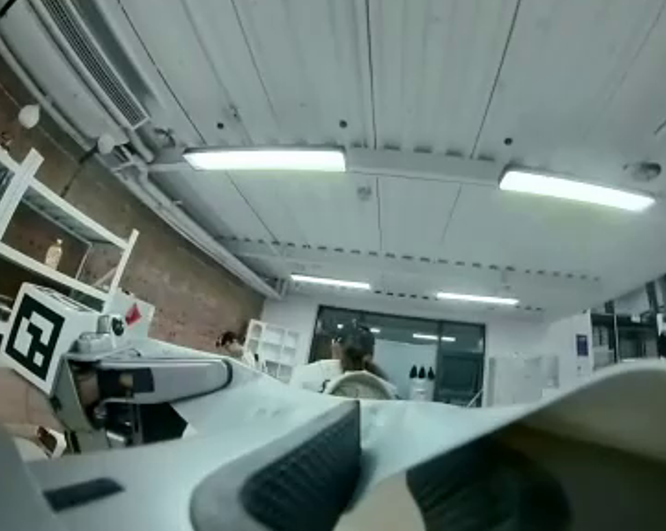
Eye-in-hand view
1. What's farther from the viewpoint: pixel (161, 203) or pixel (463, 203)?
Pixel (161, 203)
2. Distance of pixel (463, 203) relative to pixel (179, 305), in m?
3.62 metres
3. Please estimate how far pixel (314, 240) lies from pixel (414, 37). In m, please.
2.81 metres
